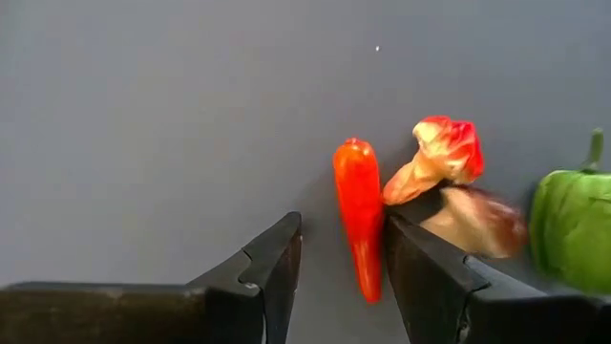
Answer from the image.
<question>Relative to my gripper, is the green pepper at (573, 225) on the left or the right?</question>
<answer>From what I can see, right.</answer>
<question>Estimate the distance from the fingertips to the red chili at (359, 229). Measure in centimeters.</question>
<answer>Looks like 1.3 centimeters.</answer>
